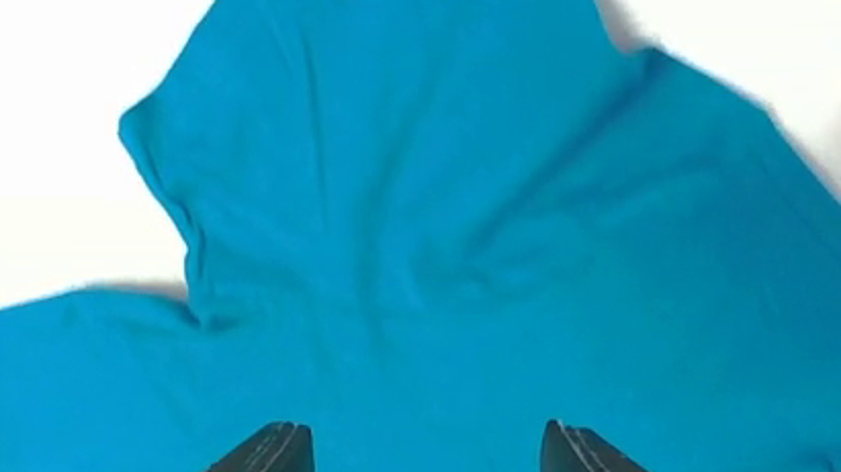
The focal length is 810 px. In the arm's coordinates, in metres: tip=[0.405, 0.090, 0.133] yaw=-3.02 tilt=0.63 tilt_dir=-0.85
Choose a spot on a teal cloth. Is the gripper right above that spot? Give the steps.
Teal cloth: pixel (469, 223)
Going straight down, the gripper lands at: (565, 260)
Error right in the picture ≈ -0.033 m
Error up in the picture ≈ 0.009 m
Picture right, in the arm's axes = (cos(yaw), sin(yaw)) = (cos(-3.02), sin(-3.02)) = (-0.993, -0.121)
Picture up, in the arm's axes = (-sin(yaw), cos(yaw)) = (0.121, -0.993)
Move = error right * picture right + error up * picture up = -0.033 * (-0.993, -0.121) + 0.009 * (0.121, -0.993) = (0.034, -0.005) m
New position = tip + move = (0.405, 0.090) + (0.034, -0.005) = (0.439, 0.085) m
Distance to move = sqrt(0.034^2 + (-0.005)^2) = 0.034 m
Lined up (within 0.02 m)? 0.034 >= 0.02, so no
